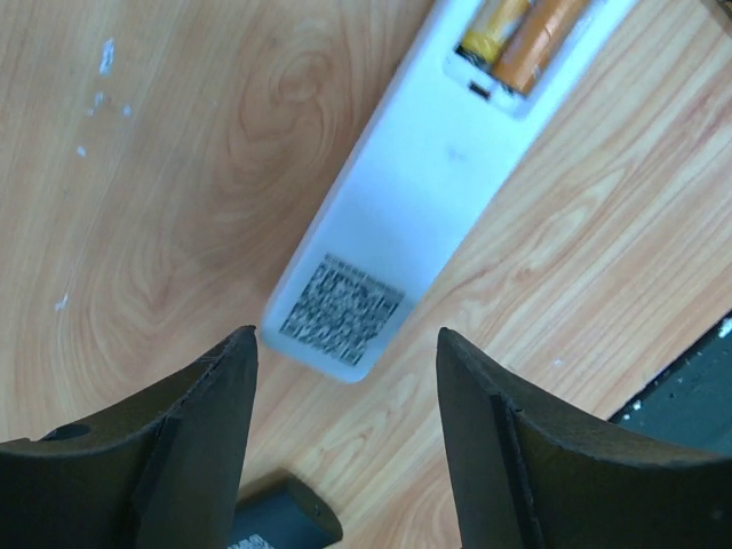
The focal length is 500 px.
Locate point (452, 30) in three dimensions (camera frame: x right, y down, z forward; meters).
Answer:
(0.019, -0.054, 0.111)

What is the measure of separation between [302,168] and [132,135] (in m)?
0.048

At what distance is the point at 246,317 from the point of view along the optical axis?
165 millimetres

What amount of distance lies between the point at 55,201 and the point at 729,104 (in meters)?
0.196

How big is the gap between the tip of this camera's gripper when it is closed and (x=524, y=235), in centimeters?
6.5

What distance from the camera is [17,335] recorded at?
0.162 meters

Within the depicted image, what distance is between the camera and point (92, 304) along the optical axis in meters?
0.158

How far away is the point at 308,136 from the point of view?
138 millimetres

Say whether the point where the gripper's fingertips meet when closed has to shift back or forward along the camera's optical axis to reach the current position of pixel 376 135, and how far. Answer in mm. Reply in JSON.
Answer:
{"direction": "back", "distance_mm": 29}

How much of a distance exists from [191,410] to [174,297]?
0.083 meters

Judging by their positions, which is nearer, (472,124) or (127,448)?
(127,448)

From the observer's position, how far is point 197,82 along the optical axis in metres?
0.130

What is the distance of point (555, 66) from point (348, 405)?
13.0 centimetres

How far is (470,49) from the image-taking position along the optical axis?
0.112m

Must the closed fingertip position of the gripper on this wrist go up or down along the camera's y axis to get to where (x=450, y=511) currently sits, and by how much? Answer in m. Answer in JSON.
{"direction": "down", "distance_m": 0.087}

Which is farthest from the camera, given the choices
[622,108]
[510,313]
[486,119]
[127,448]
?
[510,313]

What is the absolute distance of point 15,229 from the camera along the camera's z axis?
5.68 inches

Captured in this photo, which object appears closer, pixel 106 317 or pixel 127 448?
pixel 127 448

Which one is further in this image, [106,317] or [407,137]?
[106,317]

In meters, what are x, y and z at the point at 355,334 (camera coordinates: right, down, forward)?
(-0.003, 0.017, 0.144)

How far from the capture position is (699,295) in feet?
0.569

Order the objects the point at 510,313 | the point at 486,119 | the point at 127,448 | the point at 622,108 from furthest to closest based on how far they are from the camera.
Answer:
the point at 510,313 → the point at 622,108 → the point at 486,119 → the point at 127,448

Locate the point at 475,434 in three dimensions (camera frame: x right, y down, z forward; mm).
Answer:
(23, 33, 104)

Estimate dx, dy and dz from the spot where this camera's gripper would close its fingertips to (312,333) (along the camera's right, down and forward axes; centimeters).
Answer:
(-0.9, -0.2, -0.6)

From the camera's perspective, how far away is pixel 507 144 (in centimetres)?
12.2

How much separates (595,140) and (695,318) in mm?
82
